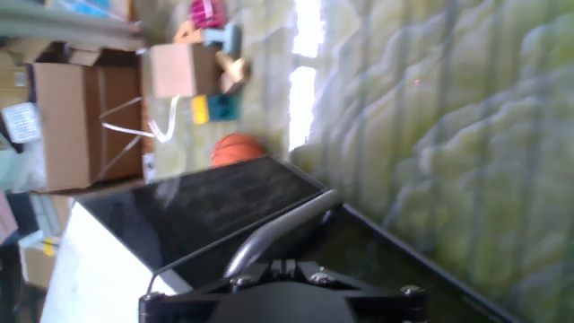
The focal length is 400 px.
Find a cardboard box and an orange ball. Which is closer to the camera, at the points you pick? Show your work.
Cardboard box: pixel (86, 157), depth ≈ 161.6 cm
Orange ball: pixel (238, 148), depth ≈ 46.3 cm
Comparison: 46.3 < 161.6
Closer to the camera: orange ball
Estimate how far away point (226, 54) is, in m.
0.493
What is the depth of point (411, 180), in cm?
41.9
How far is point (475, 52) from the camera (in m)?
0.374
